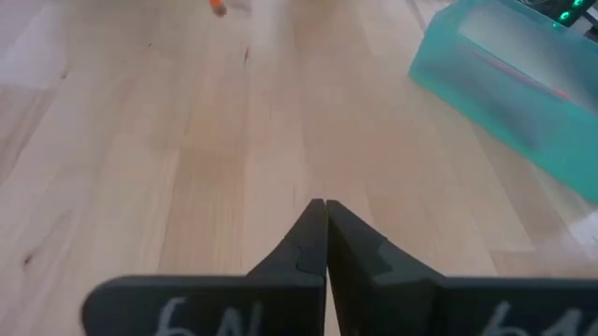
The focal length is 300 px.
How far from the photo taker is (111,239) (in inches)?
6.89

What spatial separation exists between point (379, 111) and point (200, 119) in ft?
0.561

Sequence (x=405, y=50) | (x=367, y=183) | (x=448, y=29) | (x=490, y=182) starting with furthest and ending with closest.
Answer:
(x=405, y=50) → (x=448, y=29) → (x=490, y=182) → (x=367, y=183)

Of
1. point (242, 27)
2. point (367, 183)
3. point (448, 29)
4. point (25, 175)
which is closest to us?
point (25, 175)

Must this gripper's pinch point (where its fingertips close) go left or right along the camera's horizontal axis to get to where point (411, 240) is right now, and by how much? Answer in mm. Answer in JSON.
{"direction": "right", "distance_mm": 72}

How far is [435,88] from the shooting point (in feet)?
1.117

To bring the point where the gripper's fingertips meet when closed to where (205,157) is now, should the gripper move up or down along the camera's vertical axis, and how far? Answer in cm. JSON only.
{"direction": "up", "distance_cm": 2.6}

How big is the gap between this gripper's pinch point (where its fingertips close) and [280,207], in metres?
0.107

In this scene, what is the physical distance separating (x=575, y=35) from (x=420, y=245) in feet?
1.214

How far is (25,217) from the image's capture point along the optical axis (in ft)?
0.564

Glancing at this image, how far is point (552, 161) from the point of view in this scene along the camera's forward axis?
0.298 meters

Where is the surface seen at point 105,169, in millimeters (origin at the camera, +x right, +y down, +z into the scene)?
(-128, 1, 200)

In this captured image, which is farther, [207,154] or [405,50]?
[405,50]

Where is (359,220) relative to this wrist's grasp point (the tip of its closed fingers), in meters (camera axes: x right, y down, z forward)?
(0.007, -0.003, -0.022)

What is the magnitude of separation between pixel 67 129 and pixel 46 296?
0.115m

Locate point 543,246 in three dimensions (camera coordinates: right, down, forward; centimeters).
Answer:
(20.0, 6.5, 24.6)

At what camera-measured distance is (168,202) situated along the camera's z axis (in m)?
0.196

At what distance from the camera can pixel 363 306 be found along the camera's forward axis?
6.5cm

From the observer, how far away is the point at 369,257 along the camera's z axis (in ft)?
0.218

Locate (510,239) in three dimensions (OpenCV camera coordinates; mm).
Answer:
(171, 58, 243)

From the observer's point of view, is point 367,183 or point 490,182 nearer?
point 367,183

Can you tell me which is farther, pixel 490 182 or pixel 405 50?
pixel 405 50

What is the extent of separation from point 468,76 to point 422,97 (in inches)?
1.89

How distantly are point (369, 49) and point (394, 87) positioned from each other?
0.221 ft

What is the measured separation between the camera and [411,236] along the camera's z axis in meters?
0.223

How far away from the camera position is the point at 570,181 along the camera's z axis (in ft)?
0.974

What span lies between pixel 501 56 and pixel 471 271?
1.182ft
